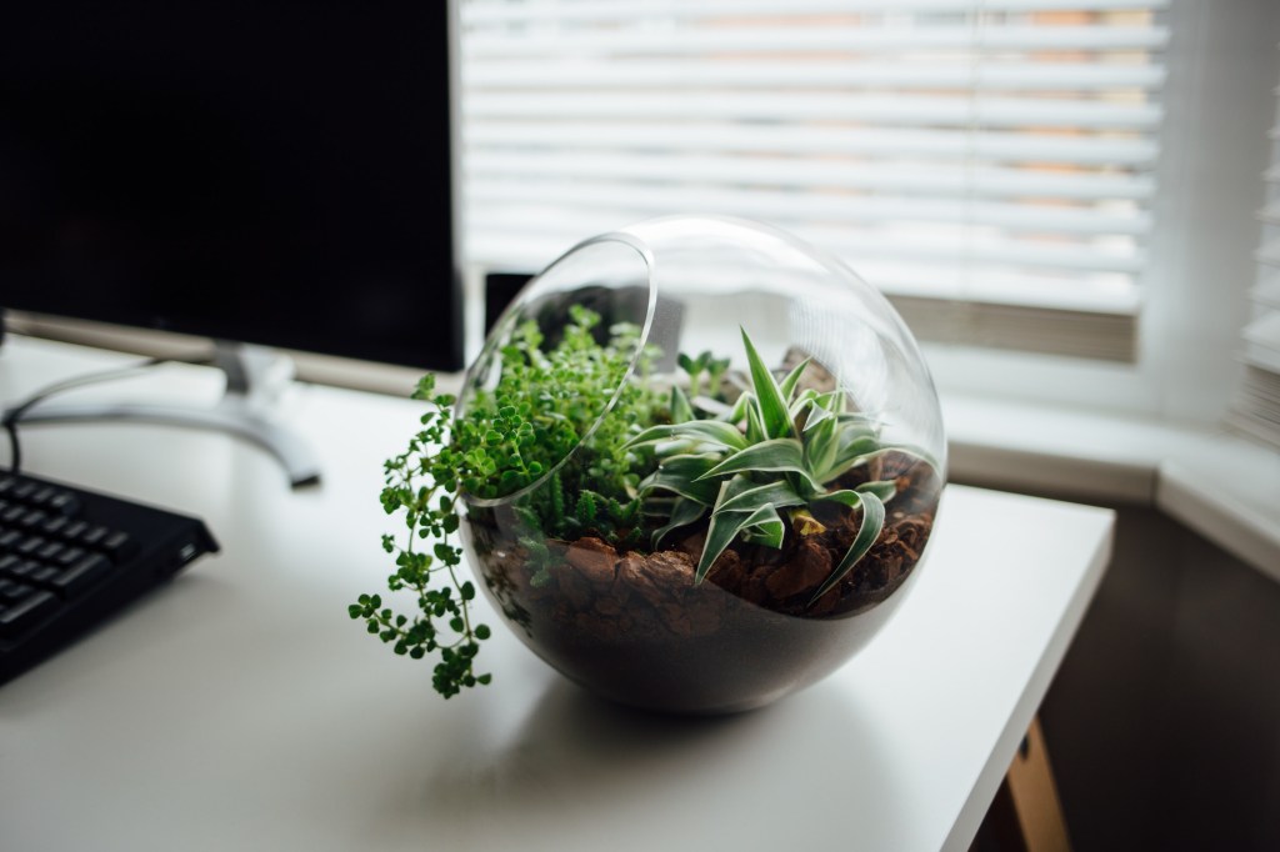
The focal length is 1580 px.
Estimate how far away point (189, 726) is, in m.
0.800
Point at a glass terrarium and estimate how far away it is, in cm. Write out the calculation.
Location: (700, 466)
Opposite edges: (654, 707), (739, 220)
Apparent size = √((739 − 654)² + (707 − 220)²) = 494 px
Real size ≈ 23.6 cm
Depth = focal length × real size / apparent size = 1580 × 23.6 / 494 = 75.5 cm
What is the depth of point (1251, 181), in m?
1.203
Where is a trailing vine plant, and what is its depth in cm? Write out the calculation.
Location: (505, 467)
Opposite edges: (383, 640), (629, 325)
Apparent size = √((629 − 383)² + (640 − 325)²) = 400 px
Real size ≈ 19.3 cm
Depth = focal length × real size / apparent size = 1580 × 19.3 / 400 = 76.2 cm
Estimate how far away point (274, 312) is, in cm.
111.6
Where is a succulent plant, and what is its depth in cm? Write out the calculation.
Location: (765, 467)
Opposite edges: (633, 446), (919, 455)
Apparent size = √((919 − 633)² + (455 − 446)²) = 286 px
Real size ≈ 13.3 cm
Depth = focal length × real size / apparent size = 1580 × 13.3 / 286 = 73.5 cm
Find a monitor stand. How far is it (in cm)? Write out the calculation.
Location: (226, 415)
Opposite edges: (33, 407), (314, 450)
Apparent size = √((314 − 33)² + (450 − 407)²) = 284 px
Real size ≈ 22.6 cm
Depth = focal length × real size / apparent size = 1580 × 22.6 / 284 = 125.7 cm
